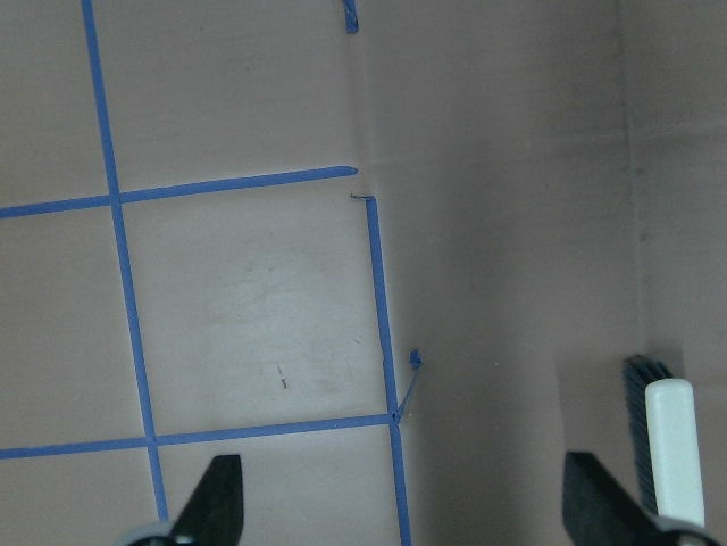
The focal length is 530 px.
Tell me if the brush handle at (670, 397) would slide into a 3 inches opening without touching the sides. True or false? True.
